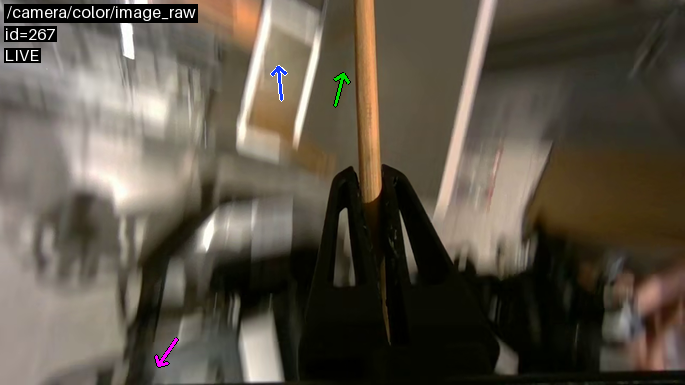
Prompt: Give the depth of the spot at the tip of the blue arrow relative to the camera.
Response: Looks like 41.9 centimeters.

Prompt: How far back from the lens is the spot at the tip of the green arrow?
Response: 43.2 centimeters, roughly.

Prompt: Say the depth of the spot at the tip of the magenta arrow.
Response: 42.2 centimeters.

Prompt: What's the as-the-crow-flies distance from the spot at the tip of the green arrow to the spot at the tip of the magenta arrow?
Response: Roughly 42.5 centimeters in a straight line.

